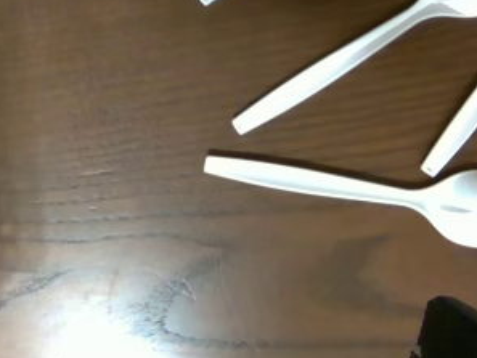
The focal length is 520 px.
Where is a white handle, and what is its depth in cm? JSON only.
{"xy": [283, 177], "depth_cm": 25.0}
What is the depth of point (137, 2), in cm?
24.8
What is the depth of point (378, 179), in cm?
25.0
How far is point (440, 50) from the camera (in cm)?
24.2
